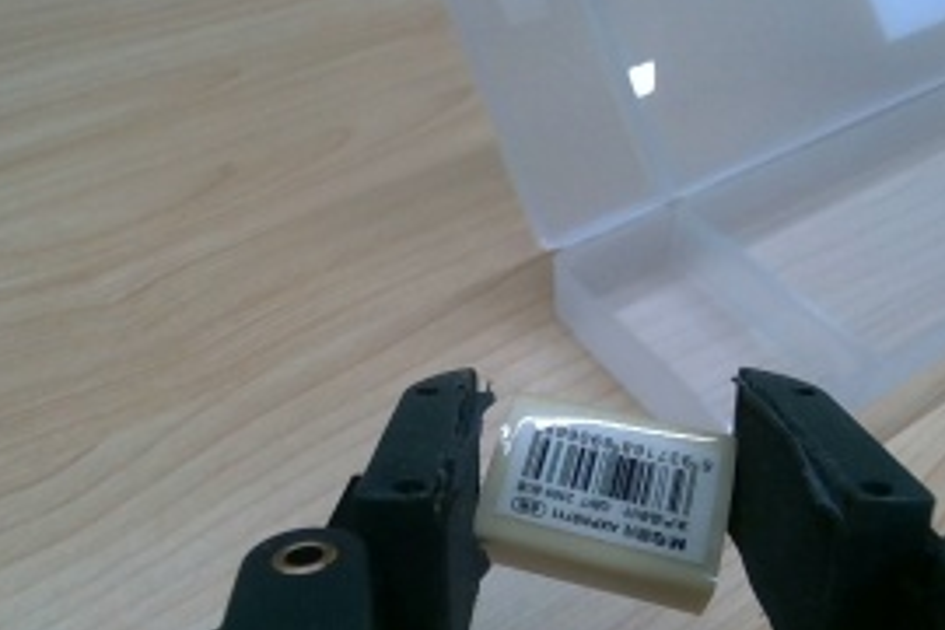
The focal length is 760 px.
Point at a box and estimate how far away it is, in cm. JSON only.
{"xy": [817, 162], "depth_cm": 23.5}
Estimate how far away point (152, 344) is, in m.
0.201
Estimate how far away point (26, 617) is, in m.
0.153
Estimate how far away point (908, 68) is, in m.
0.248
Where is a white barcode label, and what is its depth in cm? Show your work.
Location: (610, 484)
Endpoints: (510, 461), (712, 502)
Size in pixels = √((712 - 510)² + (502 - 461)²) = 206 px
True size ≈ 2.3 cm
Depth = focal length × true size / size in pixels = 760 × 2.3 / 206 = 8.5 cm
